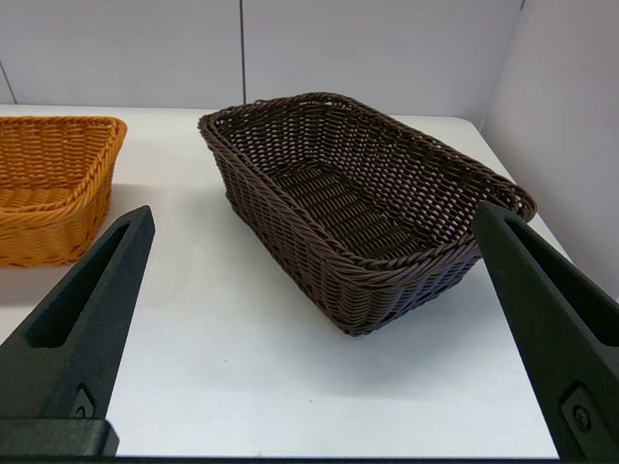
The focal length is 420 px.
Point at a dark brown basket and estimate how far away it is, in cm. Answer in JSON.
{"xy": [354, 194], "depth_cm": 46.9}
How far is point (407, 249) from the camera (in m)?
0.399
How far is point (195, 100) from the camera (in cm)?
66.5
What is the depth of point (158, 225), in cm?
43.8
